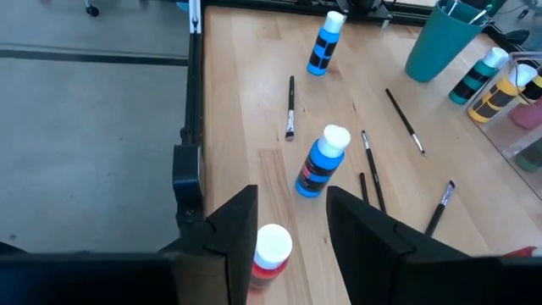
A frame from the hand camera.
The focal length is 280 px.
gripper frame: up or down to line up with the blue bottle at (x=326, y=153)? The gripper should go down.
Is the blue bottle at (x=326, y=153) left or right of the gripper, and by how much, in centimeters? For the blue bottle at (x=326, y=153): 4.4 cm right.
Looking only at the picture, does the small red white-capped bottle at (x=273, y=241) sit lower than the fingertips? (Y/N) Y.
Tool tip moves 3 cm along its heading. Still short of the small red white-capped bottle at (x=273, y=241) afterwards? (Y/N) Y
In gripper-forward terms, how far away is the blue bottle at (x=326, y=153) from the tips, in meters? I'd say 0.156 m.
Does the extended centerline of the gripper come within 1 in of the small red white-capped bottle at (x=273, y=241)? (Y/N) N
